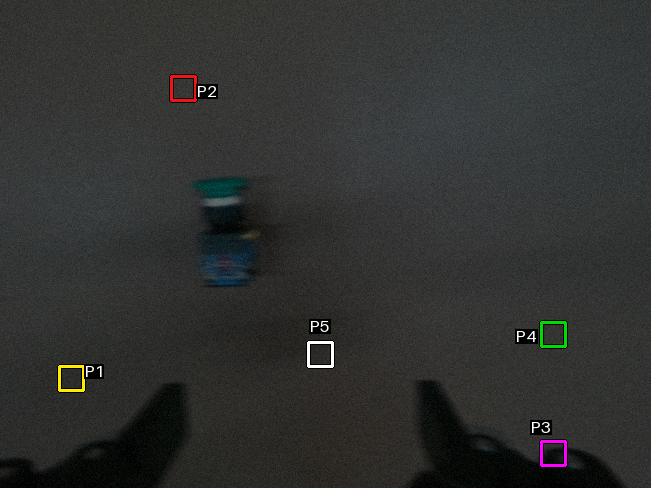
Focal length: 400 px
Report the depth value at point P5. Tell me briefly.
31.5 cm or so.
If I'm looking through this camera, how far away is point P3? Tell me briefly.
Estimated at 9.9 cm.
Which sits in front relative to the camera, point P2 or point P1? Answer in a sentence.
That's point P2.
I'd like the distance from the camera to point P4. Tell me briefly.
Estimated at 30.1 cm.
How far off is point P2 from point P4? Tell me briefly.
Just about 33.4 cm.
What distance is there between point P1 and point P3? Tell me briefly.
Roughly 36.6 cm.
